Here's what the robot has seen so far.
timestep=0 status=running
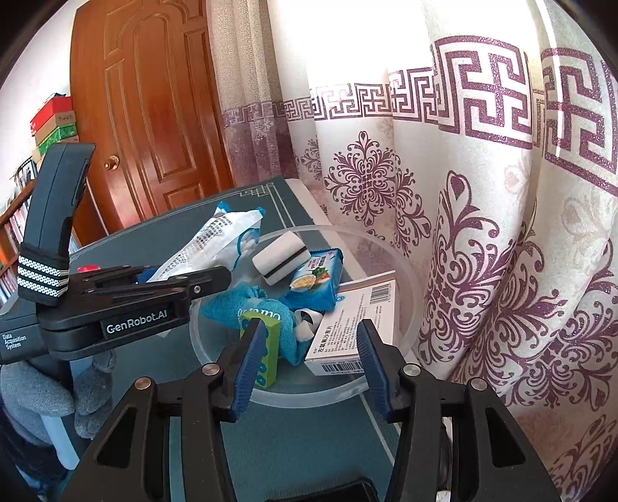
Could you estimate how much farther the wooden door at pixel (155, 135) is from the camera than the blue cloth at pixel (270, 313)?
58.2 cm
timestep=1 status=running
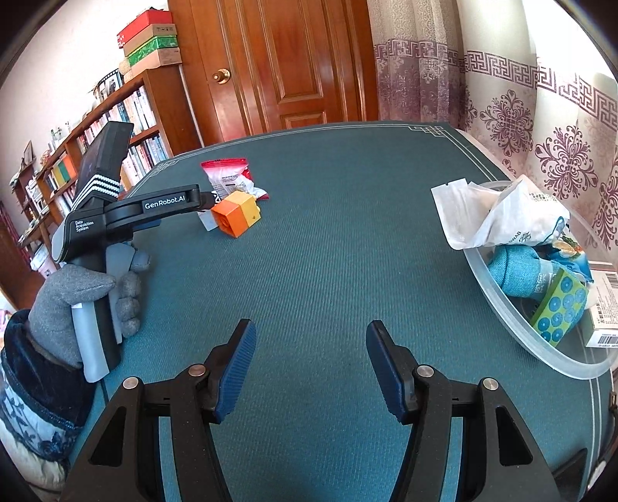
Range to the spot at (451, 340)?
13.0 cm
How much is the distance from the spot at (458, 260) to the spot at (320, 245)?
12.2 cm
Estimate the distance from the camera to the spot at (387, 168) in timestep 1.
28.6 cm
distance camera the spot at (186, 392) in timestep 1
6.1 cm
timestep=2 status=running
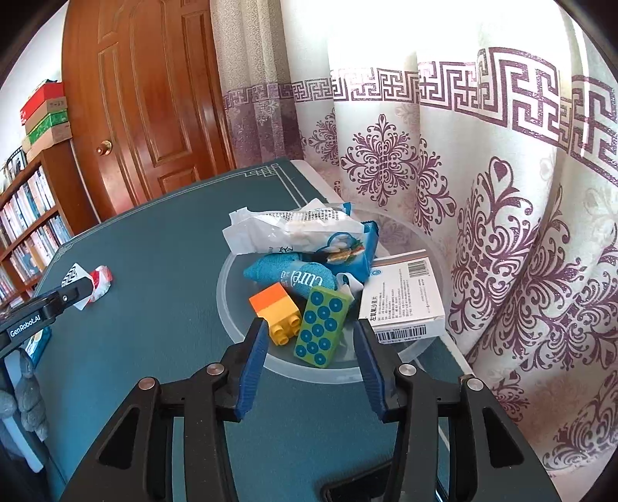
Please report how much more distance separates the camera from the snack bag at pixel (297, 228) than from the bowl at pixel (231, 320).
3.0 cm
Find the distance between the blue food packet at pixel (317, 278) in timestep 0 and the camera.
22.2 cm
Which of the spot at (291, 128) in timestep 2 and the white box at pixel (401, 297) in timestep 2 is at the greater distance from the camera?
The spot at (291, 128) in timestep 2
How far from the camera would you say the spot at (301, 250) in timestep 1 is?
20.7 cm
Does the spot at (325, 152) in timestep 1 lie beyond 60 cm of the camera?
No
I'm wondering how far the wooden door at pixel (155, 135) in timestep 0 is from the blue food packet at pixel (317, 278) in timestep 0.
103.5 cm
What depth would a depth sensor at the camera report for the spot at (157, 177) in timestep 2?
85.3 cm
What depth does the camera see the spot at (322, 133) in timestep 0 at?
28.7 cm
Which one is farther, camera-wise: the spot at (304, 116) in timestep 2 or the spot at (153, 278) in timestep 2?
The spot at (304, 116) in timestep 2
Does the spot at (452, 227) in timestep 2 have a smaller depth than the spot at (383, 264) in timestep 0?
Yes
